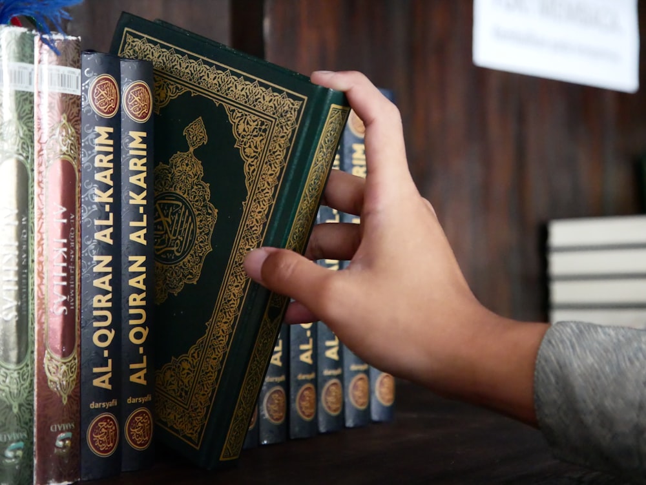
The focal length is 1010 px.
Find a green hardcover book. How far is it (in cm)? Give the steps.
Position in the image: (218, 217)
Endpoints: (208, 465), (234, 52)
Size in the image = √((234 - 208)² + (465 - 52)²) = 414 px
True size ≈ 21.2 cm
Distance from the camera = focal length · true size / size in the image = 1010 · 21.2 / 414 = 51.7 cm
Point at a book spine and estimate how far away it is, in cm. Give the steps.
Position in the image: (137, 265)
Endpoints: (137, 62), (137, 469)
Size in the image = 469 - 62 = 407 px
True size ≈ 20.8 cm
Distance from the camera = focal length · true size / size in the image = 1010 · 20.8 / 407 = 51.6 cm
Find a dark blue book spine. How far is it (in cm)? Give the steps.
Position in the image: (99, 265)
Endpoints: (99, 55), (99, 478)
Size in the image = 478 - 55 = 423 px
True size ≈ 21.0 cm
Distance from the camera = focal length · true size / size in the image = 1010 · 21.0 / 423 = 50.1 cm
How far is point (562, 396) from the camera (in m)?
0.424
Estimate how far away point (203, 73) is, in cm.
53.2
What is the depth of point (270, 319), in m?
0.501
